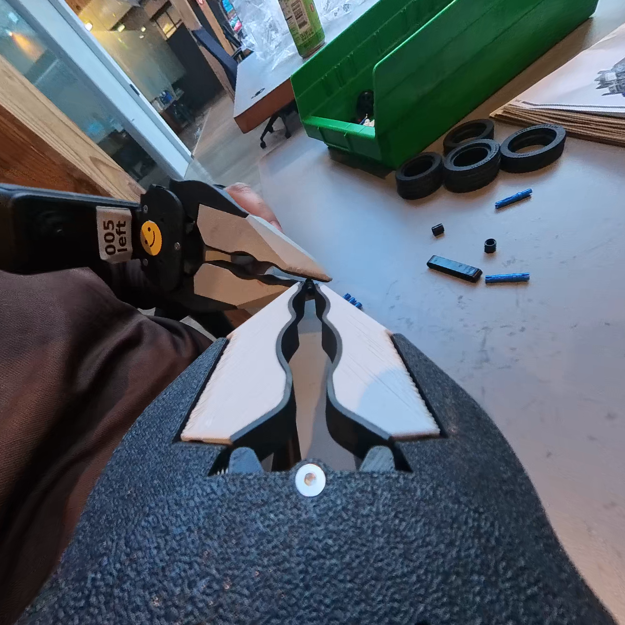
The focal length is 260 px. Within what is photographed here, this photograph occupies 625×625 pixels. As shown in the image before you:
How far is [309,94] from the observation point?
383 mm

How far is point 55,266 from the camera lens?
0.503 feet

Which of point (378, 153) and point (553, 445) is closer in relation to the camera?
point (553, 445)

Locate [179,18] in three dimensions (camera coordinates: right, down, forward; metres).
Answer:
(-2.267, -5.014, 4.470)

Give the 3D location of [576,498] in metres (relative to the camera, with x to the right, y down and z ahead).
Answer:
(0.114, 0.080, 0.114)

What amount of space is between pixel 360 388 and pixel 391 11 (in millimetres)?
539

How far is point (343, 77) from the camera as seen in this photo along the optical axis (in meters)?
0.385

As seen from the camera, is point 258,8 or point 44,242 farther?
point 258,8

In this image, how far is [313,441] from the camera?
18.2 centimetres

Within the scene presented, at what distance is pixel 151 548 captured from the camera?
0.043 m

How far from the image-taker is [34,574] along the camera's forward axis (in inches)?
5.76

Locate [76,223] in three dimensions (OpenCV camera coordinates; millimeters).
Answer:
(-143, -54, 159)

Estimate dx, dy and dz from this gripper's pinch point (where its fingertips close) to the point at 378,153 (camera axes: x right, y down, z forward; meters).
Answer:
(0.070, -0.154, 0.125)

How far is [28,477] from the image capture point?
161mm

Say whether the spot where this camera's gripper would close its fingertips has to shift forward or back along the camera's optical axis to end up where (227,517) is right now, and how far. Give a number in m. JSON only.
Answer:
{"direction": "back", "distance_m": 0.106}

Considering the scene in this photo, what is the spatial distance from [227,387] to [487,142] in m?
0.286

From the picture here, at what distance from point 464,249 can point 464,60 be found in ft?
0.664

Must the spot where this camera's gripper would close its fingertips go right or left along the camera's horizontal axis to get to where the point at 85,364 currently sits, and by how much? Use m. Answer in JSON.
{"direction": "left", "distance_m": 0.191}

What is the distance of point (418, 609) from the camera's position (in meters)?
0.037

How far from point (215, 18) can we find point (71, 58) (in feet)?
6.107

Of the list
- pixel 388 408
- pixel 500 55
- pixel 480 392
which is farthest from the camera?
pixel 500 55

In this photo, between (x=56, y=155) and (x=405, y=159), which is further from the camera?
(x=56, y=155)

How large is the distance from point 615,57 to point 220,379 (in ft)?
1.298

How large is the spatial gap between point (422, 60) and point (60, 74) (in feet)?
16.597

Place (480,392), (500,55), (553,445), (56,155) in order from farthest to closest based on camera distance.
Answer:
(56,155)
(500,55)
(480,392)
(553,445)

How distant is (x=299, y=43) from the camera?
50.5 cm

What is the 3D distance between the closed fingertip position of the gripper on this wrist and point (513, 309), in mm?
129
